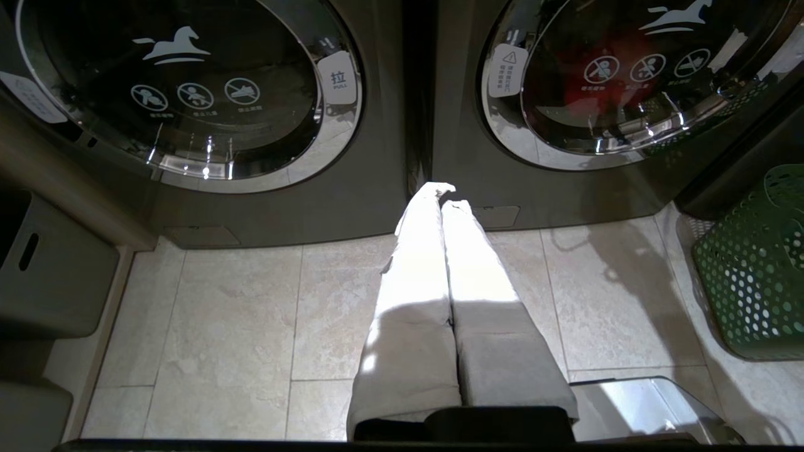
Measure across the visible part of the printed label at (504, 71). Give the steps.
Real size ≈ 5.6 cm
Endpoints: (489, 68), (522, 75)
Size in pixels = √((522 − 489)² + (75 − 68)²) = 34 px
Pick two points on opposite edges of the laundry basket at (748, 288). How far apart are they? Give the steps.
Real size ≈ 38.3 cm
Endpoints: (748, 194), (748, 358)
Size in pixels = 358 − 194 = 164 px
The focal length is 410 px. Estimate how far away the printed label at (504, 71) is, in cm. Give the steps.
Depth = focal length × real size / size in pixels = 410 × 5.6 / 34 = 67.5 cm
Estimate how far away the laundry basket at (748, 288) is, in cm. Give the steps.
Depth = focal length × real size / size in pixels = 410 × 38.3 / 164 = 95.7 cm
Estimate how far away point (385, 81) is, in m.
0.694
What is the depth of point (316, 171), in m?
0.861
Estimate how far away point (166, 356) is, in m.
1.056
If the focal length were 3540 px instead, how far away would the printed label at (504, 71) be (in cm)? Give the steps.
Depth = focal length × real size / size in pixels = 3540 × 5.6 / 34 = 583.1 cm
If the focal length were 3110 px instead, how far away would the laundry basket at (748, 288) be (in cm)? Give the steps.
Depth = focal length × real size / size in pixels = 3110 × 38.3 / 164 = 726.3 cm
